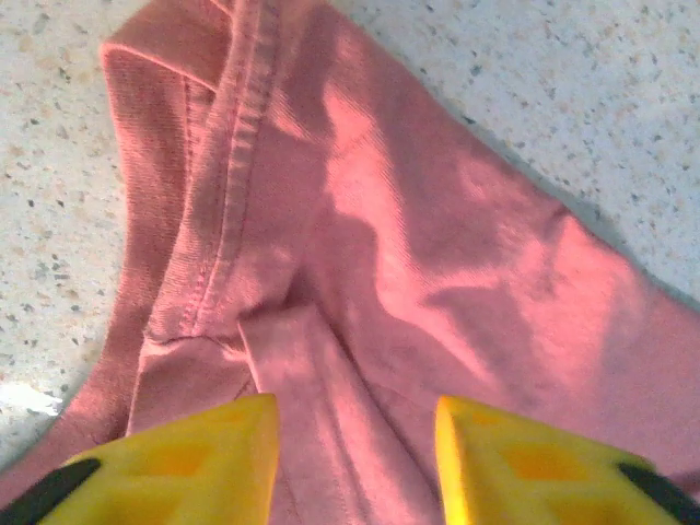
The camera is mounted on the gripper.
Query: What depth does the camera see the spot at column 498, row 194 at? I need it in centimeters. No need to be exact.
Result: Roughly 16 cm.
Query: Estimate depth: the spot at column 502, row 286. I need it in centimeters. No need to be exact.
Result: It's roughly 17 cm from the lens.
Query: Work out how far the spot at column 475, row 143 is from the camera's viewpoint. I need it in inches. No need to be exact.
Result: It's about 6 in away.
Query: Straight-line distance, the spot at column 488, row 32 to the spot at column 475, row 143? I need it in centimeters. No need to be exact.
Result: 4 cm or so.
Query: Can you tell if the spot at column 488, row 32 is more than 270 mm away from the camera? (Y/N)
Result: N
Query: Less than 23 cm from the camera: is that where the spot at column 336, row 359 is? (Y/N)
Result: Y
